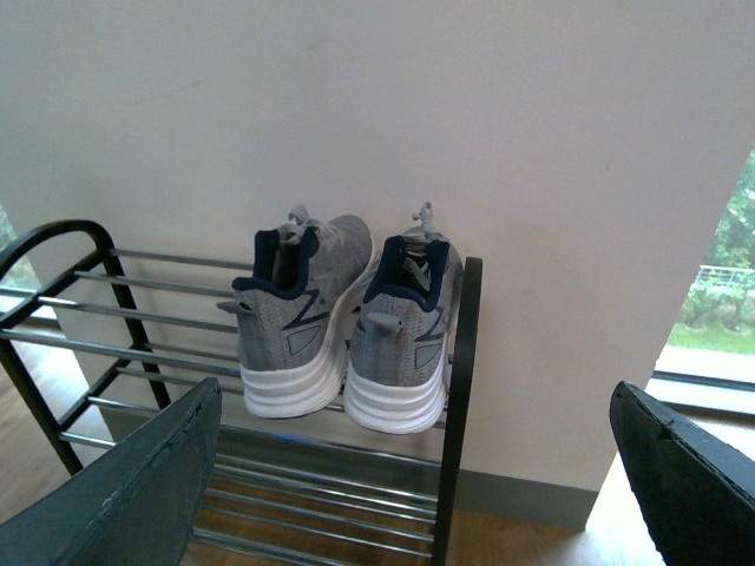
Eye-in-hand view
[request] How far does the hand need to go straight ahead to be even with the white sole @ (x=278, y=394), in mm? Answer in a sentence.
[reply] To be level with the white sole @ (x=278, y=394), the gripper must still advance 192 millimetres.
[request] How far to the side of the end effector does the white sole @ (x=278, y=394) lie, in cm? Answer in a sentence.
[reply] The lateral move that lines the hand up with the white sole @ (x=278, y=394) is 8.3 centimetres left.
